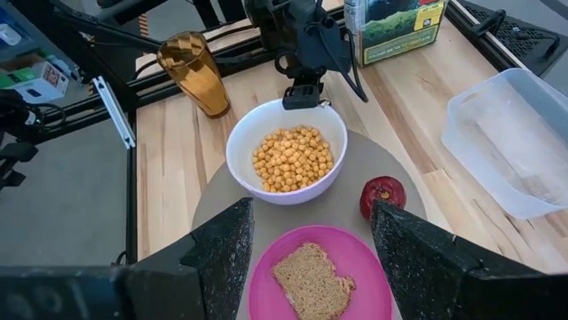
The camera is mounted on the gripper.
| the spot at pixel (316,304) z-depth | 0.397 meters |
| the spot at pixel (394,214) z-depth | 0.089 meters |
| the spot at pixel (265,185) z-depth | 0.483 meters |
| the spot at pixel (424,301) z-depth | 0.073 meters |
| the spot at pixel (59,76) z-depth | 2.242 meters |
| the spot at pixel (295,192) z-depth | 0.400 meters |
